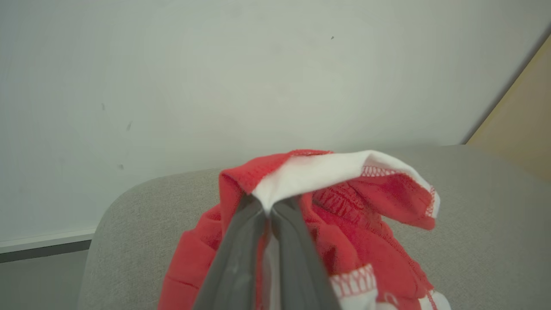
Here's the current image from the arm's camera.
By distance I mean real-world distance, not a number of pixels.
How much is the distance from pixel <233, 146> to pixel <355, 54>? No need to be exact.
~29 centimeters
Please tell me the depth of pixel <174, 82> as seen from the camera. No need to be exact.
~34 centimeters
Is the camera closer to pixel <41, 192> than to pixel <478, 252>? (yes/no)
no
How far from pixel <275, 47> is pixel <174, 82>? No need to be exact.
~17 centimeters
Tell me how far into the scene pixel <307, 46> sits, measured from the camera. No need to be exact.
~36 centimeters
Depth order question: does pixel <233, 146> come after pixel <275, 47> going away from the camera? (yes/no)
yes
